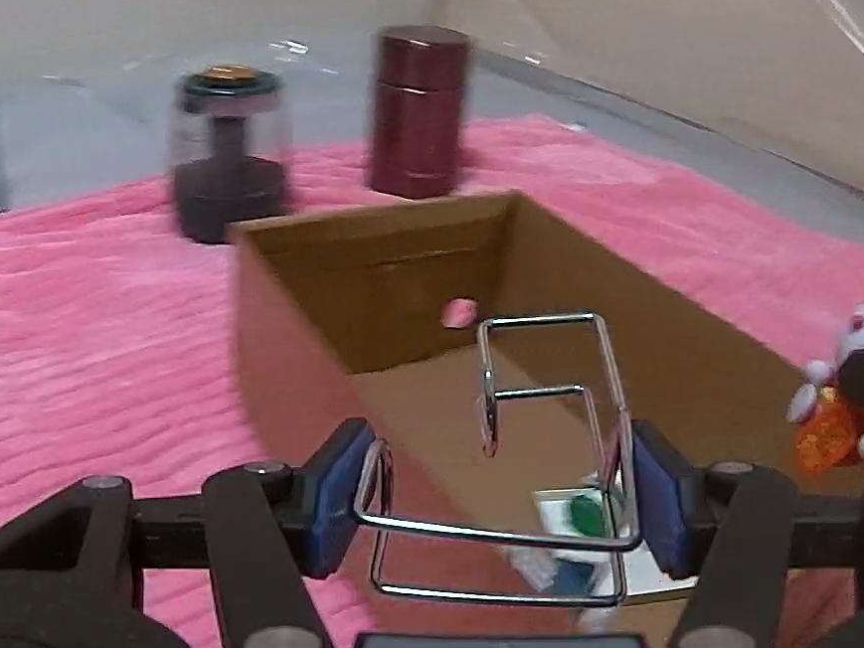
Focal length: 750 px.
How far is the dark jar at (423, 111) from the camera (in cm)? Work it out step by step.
Physical span: about 10.3 cm
Endpoints: (373, 108), (462, 115)
Apparent span = sqrt((462 - 373)^2 + (115 - 108)^2) = 89 px
Distance from the camera = focal length * physical span / apparent span = 750 * 10.3 / 89 = 86.8 cm
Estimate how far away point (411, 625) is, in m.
0.304
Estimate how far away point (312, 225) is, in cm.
44.3
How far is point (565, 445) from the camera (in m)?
0.490
